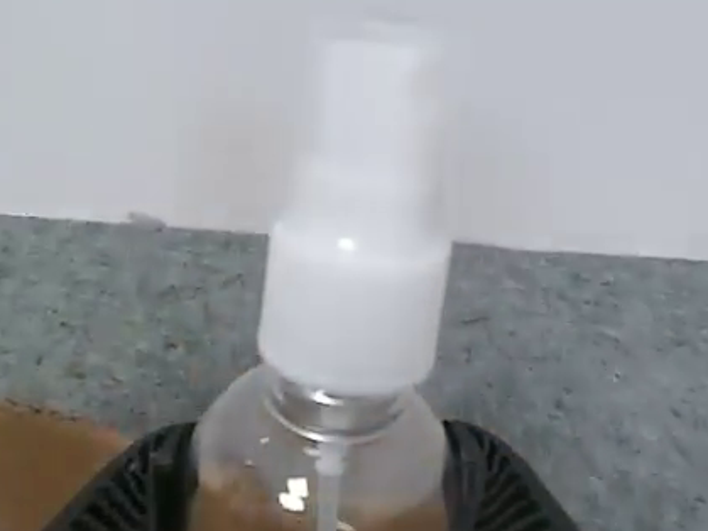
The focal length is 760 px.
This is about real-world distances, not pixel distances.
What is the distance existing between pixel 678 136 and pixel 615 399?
0.123 m

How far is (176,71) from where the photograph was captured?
13.03 inches

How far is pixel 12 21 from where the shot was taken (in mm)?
321

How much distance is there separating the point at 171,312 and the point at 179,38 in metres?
0.117

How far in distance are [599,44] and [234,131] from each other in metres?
0.161

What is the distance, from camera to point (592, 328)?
33.5 centimetres

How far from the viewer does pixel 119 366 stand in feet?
1.036

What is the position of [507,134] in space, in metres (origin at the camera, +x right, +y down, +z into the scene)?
(0.069, -0.059, 0.346)

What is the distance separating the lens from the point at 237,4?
1.013 ft

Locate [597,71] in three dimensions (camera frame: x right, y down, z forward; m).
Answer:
(0.102, -0.081, 0.324)

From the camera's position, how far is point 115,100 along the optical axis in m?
0.343

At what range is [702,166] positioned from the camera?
35.4cm

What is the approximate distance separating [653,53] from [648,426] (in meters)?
0.152

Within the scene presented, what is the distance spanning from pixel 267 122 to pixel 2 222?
141 millimetres

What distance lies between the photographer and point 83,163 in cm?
36.6

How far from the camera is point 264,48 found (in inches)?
12.63

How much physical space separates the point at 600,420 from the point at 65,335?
0.225 metres

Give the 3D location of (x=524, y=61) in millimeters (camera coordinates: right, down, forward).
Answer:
(71, -85, 322)
